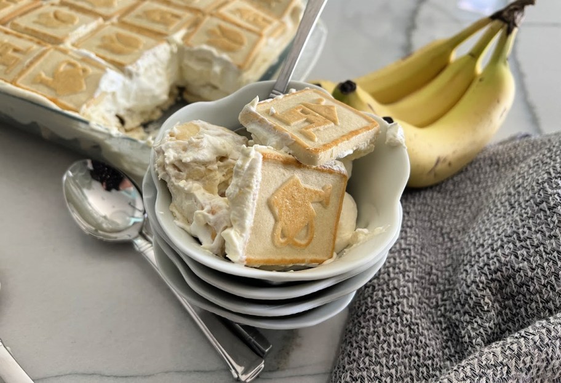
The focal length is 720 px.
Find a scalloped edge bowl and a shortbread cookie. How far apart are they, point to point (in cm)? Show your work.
Scalloped edge bowl: at (363, 186), depth ≈ 35.6 cm
Shortbread cookie: at (310, 126), depth ≈ 32.9 cm
Offset across the image ≈ 3.8 cm
Depth offset = 35.6 - 32.9 = 2.7 cm
Straight-line distance = √(offset across the image² + depth offset²) = √(3.8² + 2.7²) = 4.7 cm
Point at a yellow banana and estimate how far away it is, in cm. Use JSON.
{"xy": [456, 123], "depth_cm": 43.8}
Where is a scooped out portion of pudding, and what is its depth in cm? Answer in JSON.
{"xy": [199, 177], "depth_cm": 32.7}
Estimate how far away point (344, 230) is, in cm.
33.5
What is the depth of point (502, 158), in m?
0.442
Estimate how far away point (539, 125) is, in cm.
51.5
